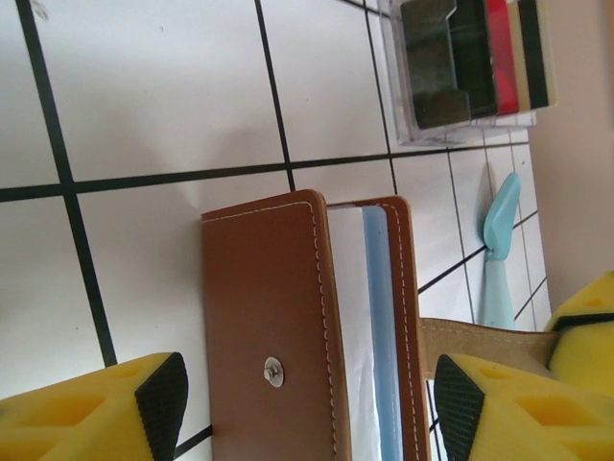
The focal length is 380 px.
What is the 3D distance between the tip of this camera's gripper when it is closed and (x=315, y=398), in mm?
17

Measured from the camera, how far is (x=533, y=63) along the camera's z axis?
0.291 meters

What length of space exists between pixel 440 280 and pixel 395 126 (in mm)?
128

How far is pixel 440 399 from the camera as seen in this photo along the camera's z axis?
0.091 m

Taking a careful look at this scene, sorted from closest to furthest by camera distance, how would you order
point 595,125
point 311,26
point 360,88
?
point 311,26 < point 360,88 < point 595,125

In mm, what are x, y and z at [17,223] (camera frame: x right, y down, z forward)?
(-84, -3, 110)

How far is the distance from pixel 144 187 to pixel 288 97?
0.092 m

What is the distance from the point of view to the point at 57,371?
0.375 ft

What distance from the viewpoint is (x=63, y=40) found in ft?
0.399

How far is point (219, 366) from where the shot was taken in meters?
0.143

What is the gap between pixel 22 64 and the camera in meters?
0.113

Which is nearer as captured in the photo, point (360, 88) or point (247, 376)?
point (247, 376)

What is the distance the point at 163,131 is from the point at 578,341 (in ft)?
0.503

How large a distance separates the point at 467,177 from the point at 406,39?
151 mm

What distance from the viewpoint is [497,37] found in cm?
27.4

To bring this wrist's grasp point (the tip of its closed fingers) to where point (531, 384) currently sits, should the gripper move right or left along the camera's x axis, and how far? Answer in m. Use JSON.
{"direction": "right", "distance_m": 0.042}

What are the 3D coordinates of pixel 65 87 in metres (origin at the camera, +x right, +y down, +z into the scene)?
(-0.077, -0.047, 0.121)

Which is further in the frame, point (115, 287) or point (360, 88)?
point (360, 88)

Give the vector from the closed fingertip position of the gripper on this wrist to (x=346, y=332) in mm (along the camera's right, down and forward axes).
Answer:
(11, -5, 18)

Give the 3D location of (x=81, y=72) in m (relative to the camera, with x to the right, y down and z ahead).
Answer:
(-0.075, -0.053, 0.125)

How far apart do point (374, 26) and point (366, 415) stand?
0.809ft

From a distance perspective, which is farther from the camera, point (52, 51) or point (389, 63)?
point (389, 63)

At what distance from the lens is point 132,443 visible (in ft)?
0.225

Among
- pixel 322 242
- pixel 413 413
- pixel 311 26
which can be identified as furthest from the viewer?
pixel 311 26

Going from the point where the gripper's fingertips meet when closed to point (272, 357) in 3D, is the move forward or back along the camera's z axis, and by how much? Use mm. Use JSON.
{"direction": "forward", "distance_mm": 24}

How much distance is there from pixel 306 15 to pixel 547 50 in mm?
206

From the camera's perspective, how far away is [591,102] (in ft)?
1.731
